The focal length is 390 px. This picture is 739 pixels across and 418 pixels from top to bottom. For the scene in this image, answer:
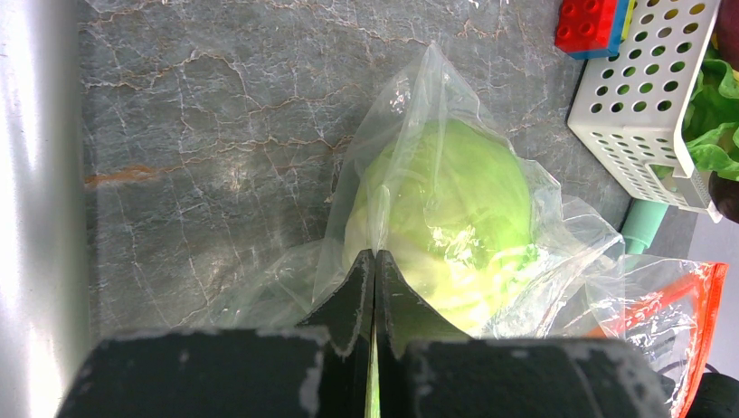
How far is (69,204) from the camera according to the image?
13.6cm

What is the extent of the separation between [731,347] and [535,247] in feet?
2.43

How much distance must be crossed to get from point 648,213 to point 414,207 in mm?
397

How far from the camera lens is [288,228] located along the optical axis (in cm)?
19.0

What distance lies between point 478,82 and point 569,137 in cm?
13.3

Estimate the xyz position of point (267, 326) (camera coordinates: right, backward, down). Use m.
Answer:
(-0.048, -0.186, 0.055)

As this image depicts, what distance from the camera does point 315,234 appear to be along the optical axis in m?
0.20

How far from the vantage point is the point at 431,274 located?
5.87 inches

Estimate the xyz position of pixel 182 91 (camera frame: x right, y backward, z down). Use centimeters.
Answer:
(-7.2, -15.2, -4.5)

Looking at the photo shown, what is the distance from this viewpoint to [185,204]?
0.527 ft

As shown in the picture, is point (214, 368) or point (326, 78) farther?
point (326, 78)

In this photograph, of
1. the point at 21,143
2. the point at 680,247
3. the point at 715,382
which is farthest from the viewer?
the point at 680,247

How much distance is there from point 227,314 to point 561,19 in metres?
0.30

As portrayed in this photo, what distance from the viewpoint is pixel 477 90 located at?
9.87 inches

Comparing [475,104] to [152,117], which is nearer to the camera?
[152,117]

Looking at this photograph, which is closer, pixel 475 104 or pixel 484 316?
pixel 484 316

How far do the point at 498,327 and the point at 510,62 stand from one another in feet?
0.61

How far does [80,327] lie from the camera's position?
145mm

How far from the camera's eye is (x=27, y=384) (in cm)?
13.7

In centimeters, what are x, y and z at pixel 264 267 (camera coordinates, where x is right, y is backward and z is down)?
(-5.0, -18.7, 2.8)

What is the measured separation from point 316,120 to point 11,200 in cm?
11.4

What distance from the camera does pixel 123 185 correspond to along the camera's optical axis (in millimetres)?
146

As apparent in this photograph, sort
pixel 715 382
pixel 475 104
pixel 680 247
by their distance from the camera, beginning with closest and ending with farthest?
pixel 475 104, pixel 715 382, pixel 680 247
